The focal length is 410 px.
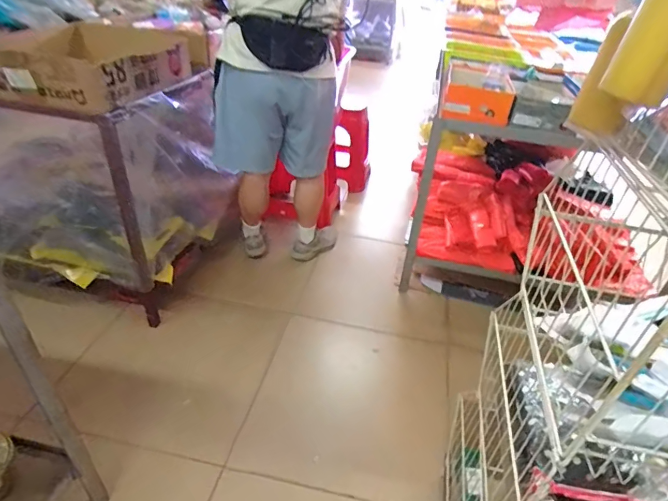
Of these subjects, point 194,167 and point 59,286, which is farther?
point 194,167

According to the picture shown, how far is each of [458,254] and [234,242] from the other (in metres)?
0.991

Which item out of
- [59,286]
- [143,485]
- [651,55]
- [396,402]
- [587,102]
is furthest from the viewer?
[59,286]

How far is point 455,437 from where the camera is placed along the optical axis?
105.0 cm

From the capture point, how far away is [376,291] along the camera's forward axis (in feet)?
5.911

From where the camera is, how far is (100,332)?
58.43 inches

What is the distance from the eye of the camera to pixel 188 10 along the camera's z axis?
2.132 metres

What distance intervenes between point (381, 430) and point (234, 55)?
125.1 centimetres

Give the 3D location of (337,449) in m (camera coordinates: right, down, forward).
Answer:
(0.012, 0.610, 1.263)

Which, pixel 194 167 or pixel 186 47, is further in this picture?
pixel 194 167

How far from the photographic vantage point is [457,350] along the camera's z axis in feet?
4.786

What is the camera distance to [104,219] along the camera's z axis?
145.9 cm

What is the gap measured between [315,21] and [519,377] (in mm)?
1183

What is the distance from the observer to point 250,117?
1.450 meters

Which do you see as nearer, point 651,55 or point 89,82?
point 651,55

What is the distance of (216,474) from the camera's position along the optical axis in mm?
1101

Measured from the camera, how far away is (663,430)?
39.3 centimetres

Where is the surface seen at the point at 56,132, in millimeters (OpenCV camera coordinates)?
(-1320, -563, 2038)

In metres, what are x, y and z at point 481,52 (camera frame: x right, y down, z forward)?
(0.655, -0.871, 1.785)

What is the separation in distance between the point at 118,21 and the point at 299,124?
0.978 meters

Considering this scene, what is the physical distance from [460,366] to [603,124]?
3.648 feet

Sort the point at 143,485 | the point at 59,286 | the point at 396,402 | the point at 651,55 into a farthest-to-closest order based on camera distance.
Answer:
1. the point at 59,286
2. the point at 396,402
3. the point at 143,485
4. the point at 651,55

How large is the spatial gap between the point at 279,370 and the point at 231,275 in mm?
589
